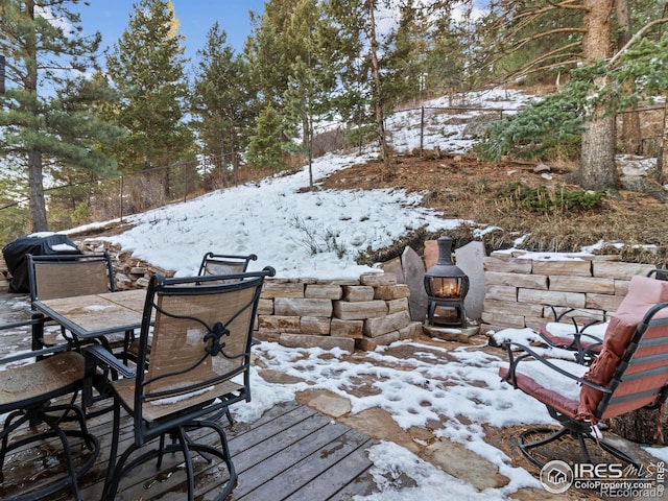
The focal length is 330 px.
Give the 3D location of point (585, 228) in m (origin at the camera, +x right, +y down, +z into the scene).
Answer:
(2.90, -0.26, 3.79)

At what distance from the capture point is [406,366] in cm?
278

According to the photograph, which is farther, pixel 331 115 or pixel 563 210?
pixel 331 115

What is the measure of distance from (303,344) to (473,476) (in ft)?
6.53

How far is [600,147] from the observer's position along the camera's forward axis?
4902 mm

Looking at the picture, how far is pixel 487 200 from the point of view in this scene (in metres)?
4.95

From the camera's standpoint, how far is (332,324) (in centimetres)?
329

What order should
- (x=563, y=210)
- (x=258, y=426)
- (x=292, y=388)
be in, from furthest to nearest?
(x=563, y=210) > (x=292, y=388) > (x=258, y=426)

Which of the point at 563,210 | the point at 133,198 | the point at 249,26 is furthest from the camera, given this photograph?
the point at 249,26

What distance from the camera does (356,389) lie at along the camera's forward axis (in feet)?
7.73

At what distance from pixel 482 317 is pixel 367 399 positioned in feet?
7.45

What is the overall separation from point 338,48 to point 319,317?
611cm

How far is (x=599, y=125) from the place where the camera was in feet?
16.0

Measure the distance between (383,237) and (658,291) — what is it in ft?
10.7

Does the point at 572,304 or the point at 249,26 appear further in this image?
the point at 249,26

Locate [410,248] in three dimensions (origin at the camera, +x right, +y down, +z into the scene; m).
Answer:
(1.01, -0.02, 4.32)

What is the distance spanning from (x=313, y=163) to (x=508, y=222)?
6699 mm

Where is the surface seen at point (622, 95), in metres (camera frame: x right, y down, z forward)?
(3.16, -1.70, 3.60)

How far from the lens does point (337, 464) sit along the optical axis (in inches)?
61.3

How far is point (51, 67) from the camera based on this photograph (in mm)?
7762

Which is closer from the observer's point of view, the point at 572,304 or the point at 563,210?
the point at 572,304

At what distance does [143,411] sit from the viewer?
3.83ft

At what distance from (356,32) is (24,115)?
710 cm
